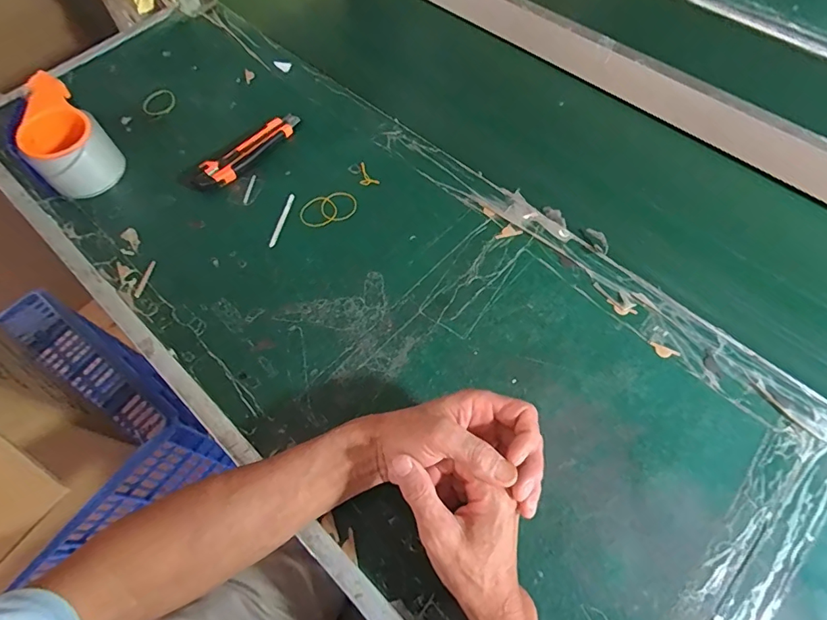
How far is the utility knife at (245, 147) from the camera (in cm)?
58.4
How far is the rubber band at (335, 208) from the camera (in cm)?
55.3
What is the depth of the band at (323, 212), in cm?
55.0
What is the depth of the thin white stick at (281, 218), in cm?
54.8
